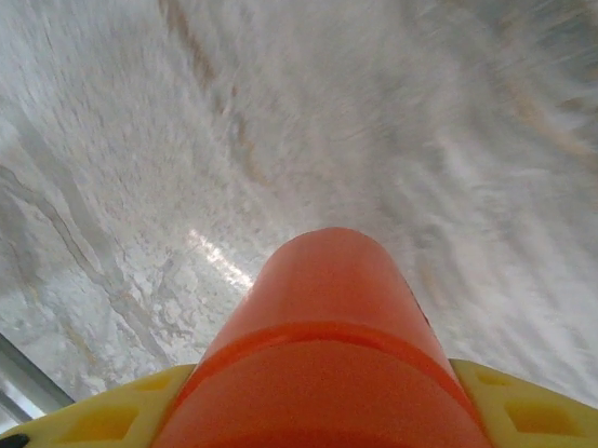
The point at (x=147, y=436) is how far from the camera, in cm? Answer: 6.5 cm
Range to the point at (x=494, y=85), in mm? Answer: 166 mm
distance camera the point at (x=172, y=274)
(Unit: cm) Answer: 21.1 cm
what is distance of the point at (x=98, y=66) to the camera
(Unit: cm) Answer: 20.5 cm
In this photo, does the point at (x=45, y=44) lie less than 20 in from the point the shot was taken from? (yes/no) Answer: yes
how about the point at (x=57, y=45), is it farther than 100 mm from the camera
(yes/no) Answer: yes
